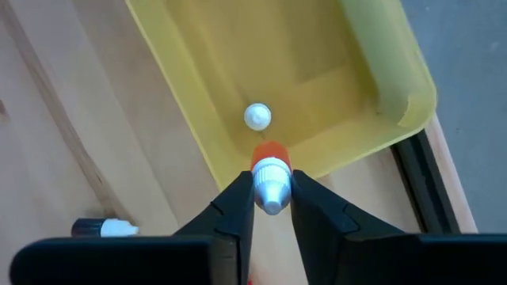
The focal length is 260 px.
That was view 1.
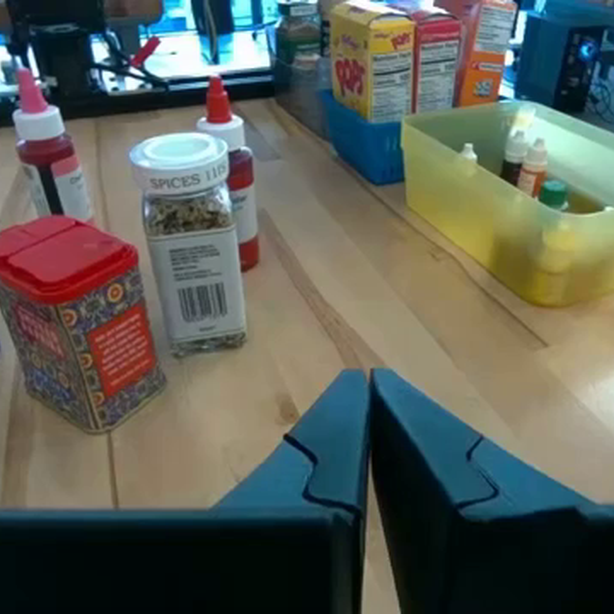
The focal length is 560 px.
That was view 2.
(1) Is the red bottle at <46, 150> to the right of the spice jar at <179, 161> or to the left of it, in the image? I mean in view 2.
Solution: left
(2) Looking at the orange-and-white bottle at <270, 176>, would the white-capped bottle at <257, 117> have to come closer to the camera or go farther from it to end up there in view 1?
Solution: closer
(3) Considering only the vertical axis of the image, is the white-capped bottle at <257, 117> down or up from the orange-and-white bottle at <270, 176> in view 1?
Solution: up
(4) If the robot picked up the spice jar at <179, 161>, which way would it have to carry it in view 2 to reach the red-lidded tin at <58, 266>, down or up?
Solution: down
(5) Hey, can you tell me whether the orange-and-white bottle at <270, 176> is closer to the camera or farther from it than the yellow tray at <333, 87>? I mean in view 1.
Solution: closer
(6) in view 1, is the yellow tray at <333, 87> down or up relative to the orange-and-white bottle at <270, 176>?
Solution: up
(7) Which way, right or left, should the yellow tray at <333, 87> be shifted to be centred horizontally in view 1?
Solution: left
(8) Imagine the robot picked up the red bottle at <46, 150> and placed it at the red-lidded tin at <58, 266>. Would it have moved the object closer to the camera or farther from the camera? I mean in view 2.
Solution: closer
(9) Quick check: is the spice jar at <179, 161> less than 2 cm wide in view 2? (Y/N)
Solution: N
